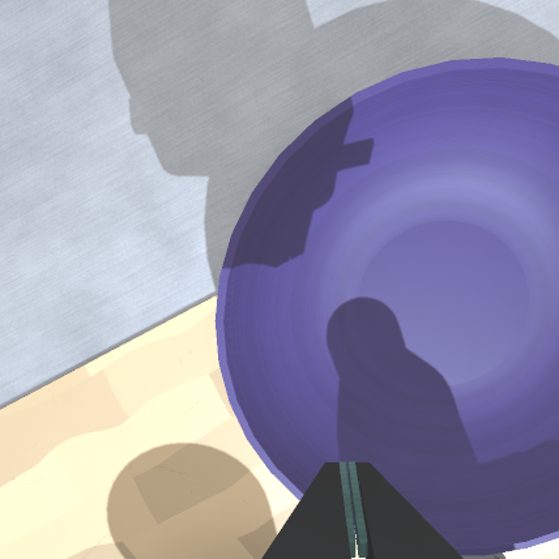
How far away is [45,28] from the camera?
0.21 metres

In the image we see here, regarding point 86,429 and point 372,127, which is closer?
point 372,127

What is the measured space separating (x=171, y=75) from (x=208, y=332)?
0.362 ft

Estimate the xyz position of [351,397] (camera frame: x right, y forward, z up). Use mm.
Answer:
(32, 216, -52)

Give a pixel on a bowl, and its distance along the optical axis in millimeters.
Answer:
[460,299], 209 millimeters

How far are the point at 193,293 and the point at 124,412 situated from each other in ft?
0.22

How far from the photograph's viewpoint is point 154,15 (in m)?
0.20

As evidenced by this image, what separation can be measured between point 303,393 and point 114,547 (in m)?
0.13

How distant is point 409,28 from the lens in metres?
0.20

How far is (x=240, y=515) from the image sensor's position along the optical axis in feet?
0.79

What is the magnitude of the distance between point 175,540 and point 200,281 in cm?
13.2

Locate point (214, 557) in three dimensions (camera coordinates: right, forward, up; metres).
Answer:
(-0.032, 0.245, -0.139)

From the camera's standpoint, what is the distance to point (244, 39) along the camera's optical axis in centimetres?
20.3

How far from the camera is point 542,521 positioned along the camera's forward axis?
0.19 meters

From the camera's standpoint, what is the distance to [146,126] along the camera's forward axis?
212mm

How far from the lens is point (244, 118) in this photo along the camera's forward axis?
209mm

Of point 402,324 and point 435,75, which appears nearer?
point 435,75
